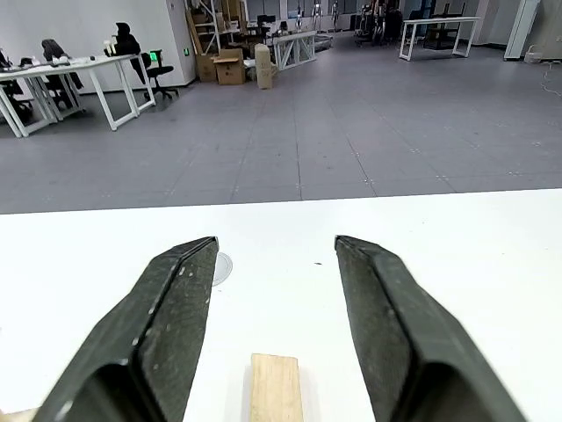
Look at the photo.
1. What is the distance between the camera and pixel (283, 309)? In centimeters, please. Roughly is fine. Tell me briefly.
Close to 25 cm.
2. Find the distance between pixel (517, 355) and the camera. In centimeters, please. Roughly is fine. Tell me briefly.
Somewhere near 20 cm.
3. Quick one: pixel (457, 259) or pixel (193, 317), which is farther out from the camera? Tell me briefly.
Pixel (457, 259) is farther.
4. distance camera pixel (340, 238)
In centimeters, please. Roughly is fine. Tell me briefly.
About 10 cm.
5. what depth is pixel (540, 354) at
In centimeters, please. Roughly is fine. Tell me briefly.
Around 20 cm.
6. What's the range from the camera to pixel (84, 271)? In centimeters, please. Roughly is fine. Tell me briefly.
Maybe 31 cm.
